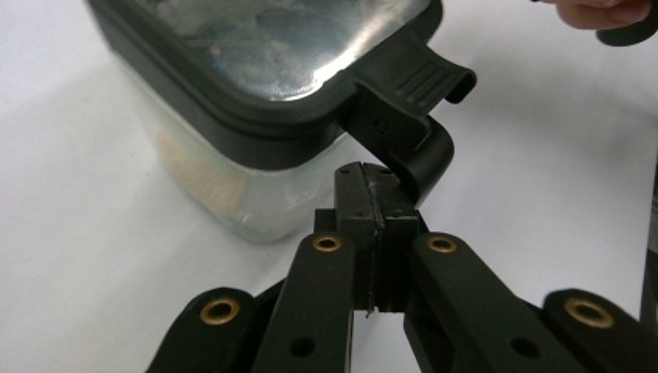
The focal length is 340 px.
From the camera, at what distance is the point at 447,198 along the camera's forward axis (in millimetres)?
166

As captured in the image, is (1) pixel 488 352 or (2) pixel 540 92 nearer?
(1) pixel 488 352

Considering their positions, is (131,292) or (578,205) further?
(578,205)

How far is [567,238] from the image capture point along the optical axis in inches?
6.67

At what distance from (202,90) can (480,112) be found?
6.61 inches

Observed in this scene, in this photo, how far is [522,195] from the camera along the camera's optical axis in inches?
6.92

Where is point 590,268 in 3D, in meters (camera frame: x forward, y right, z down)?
(0.164, 0.130, 0.041)

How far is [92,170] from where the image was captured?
5.48 inches

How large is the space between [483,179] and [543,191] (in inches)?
1.39

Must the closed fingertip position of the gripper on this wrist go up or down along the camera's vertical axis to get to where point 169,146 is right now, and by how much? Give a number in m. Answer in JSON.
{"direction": "up", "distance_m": 0.024}

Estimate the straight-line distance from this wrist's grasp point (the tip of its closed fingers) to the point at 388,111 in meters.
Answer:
0.043

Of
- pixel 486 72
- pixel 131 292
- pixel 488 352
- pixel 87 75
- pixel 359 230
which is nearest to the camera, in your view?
pixel 488 352

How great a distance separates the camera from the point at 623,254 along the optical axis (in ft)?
0.563

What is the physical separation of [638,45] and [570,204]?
180mm

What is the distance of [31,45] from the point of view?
0.160 meters

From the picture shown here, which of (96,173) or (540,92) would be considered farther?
(540,92)

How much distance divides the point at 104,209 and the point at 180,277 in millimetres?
42

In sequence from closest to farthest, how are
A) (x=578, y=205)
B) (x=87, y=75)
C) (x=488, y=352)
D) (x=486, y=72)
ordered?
(x=488, y=352) < (x=87, y=75) < (x=578, y=205) < (x=486, y=72)

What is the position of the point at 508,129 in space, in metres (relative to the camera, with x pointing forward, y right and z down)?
(0.194, 0.105, -0.033)

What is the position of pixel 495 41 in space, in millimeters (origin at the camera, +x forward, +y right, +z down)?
(230, 116, -100)

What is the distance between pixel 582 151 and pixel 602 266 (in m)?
0.070

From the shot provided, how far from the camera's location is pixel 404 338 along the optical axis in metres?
0.134

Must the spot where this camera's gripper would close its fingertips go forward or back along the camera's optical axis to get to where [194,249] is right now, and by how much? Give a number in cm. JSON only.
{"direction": "forward", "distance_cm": 2.0}

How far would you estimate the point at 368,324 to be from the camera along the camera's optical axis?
5.26 inches

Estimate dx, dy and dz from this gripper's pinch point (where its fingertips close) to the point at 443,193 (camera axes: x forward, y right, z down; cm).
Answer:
(5.4, 4.7, -0.3)

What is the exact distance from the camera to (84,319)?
0.379 feet

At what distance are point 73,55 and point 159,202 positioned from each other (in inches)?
3.64
